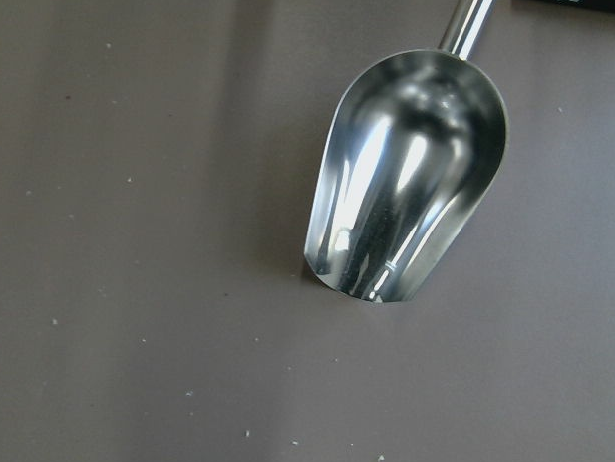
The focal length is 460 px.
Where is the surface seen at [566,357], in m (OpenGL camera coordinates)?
(0.157, -0.077, -0.280)

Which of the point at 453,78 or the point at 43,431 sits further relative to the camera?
the point at 43,431

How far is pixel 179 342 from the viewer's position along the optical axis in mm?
284

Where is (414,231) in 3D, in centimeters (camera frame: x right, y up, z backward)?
(6.1, 0.0, -26.4)

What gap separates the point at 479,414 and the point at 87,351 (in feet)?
0.793

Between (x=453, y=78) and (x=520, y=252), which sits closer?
(x=453, y=78)

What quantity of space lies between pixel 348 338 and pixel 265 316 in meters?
0.053

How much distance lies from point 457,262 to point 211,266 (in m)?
0.153

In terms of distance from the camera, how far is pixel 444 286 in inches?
11.24

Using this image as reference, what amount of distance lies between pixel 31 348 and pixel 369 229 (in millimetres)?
220

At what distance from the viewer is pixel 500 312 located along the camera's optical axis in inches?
11.16

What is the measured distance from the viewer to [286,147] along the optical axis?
296mm

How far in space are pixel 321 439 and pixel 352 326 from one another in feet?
0.227

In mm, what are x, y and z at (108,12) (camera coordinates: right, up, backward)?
(-134, 146, -306)

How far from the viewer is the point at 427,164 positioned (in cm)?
26.8

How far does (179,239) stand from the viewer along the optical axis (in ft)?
0.952

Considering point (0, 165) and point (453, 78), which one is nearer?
point (453, 78)

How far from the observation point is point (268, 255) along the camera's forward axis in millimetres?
289

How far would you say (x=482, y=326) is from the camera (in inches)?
11.13

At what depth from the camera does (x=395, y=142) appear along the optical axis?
26.9 cm

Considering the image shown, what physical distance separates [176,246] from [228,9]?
161 mm
